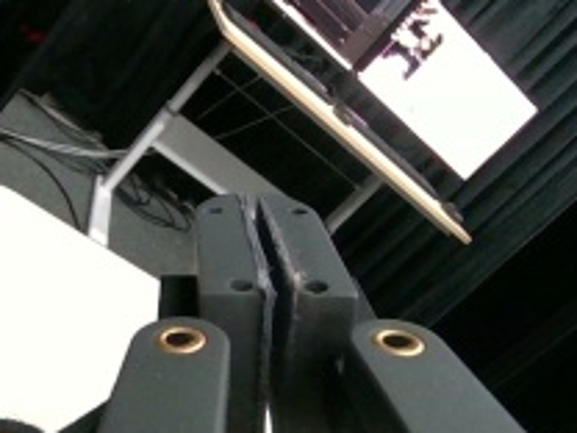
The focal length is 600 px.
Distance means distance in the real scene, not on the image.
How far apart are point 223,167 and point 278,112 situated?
32.2cm

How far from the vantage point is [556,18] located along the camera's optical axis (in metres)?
2.426

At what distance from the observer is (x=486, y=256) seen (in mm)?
2776

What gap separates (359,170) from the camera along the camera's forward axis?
2.405 m

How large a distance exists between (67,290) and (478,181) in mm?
2509

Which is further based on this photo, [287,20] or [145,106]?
[145,106]

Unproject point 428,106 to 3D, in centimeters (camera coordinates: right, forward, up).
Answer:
(46.3, 212.5, 37.3)

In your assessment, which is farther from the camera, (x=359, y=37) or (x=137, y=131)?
(x=137, y=131)

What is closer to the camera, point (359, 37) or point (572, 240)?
point (572, 240)

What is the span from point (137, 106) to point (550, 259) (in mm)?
1466

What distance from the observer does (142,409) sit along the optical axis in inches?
2.29

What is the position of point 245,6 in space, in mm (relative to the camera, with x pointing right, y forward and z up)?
(-148, 2015, 706)

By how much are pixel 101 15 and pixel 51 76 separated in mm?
303

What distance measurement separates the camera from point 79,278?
15.48 inches

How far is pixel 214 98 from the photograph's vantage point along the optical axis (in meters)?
2.191

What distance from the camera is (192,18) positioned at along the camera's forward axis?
6.942ft

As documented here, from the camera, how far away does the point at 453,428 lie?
0.196 ft
